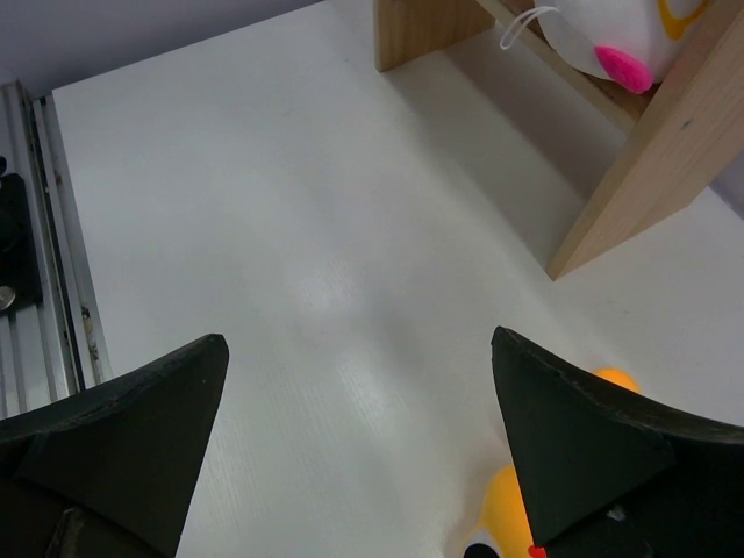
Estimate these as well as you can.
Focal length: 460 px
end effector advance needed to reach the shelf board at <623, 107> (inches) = 8.2
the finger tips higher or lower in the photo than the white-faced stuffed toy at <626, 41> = lower
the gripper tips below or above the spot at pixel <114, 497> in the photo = above
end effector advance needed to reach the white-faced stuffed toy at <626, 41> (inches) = 8.0
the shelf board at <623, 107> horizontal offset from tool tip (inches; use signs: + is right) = 6.9
